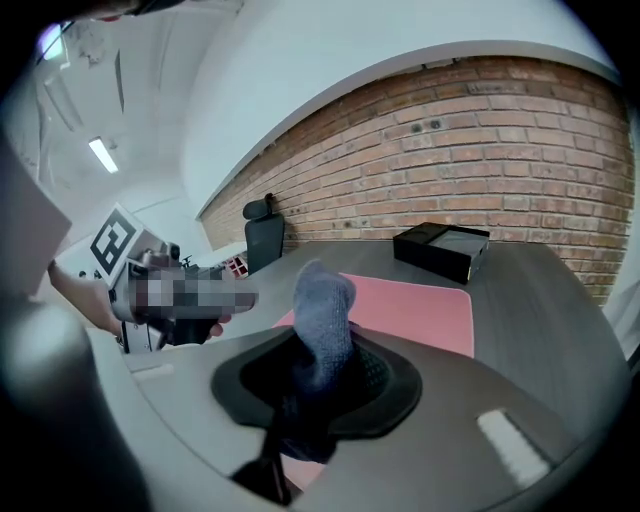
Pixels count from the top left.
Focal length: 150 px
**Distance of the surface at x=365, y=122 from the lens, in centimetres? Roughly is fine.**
51 cm.

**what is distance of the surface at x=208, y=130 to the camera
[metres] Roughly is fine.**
1.08 m.

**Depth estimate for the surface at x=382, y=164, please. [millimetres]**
549 mm.

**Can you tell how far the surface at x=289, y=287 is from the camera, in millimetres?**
510 mm.

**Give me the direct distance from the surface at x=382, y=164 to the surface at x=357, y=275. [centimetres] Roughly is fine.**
46 cm.

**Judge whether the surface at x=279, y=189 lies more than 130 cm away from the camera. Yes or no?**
No.

